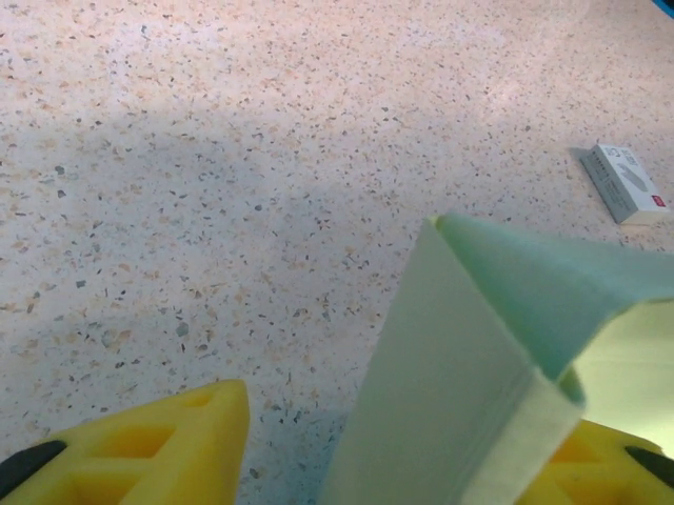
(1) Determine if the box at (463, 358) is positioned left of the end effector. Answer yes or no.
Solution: no
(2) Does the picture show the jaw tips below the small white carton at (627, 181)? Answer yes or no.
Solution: Yes.
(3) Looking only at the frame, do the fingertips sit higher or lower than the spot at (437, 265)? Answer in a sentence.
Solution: In the frame, the fingertips appear lower than the spot at (437, 265).
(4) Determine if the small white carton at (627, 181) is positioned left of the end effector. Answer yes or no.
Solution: no
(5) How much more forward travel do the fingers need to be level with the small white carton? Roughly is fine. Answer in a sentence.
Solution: Moving straight along its axis, the tool tip reaches the level of the small white carton after 18 centimetres.
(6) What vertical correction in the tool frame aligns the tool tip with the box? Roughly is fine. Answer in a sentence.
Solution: Measured in the wrist cam image, the box's vertical distance from the end effector's aim line is 3 centimetres up.
